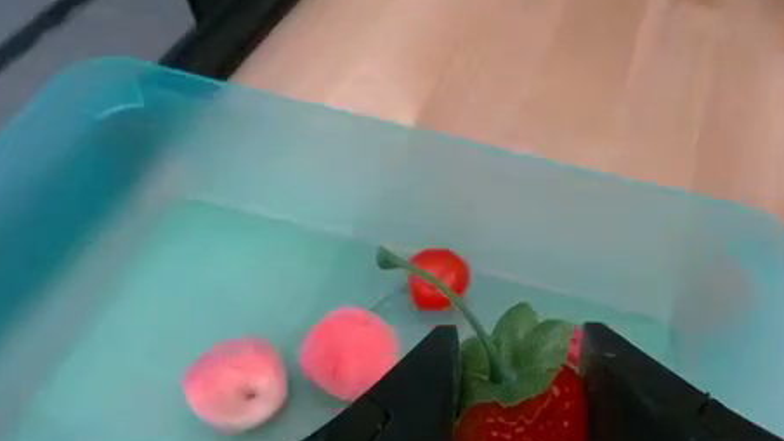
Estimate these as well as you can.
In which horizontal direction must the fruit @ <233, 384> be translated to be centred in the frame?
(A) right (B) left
A
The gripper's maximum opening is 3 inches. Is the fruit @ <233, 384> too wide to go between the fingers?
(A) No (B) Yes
A
